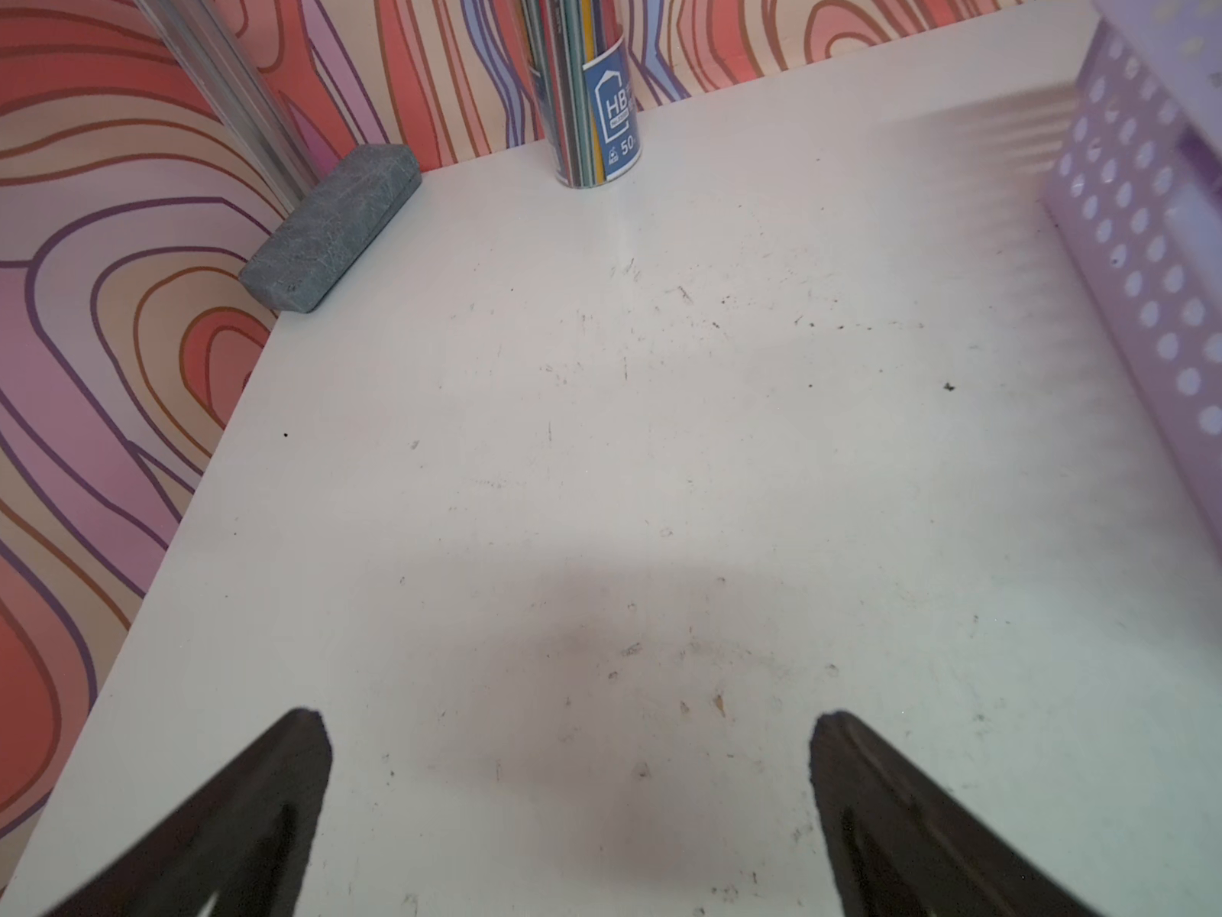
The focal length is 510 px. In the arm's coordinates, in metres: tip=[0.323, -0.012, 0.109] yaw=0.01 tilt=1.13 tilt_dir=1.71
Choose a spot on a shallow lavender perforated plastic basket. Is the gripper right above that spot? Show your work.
Shallow lavender perforated plastic basket: pixel (1171, 183)
Going straight down, the gripper lands at: (645, 796)
Offset right in the image ≈ 0.201 m
Offset up in the image ≈ 0.153 m
Image right, in the arm's axes = (cos(yaw), sin(yaw)) = (cos(0.01), sin(0.01)) = (1.000, 0.010)
Image up, in the arm's axes = (-sin(yaw), cos(yaw)) = (-0.010, 1.000)
Move = offset right * image right + offset up * image up = 0.201 * (1.000, 0.010) + 0.153 * (-0.010, 1.000) = (0.199, 0.155) m
New position = tip + move = (0.323, -0.012) + (0.199, 0.155) = (0.522, 0.143) m
Distance to move = sqrt(0.199^2 + 0.155^2) = 0.252 m
Lined up (within 0.02 m)? 0.252 >= 0.02, so no
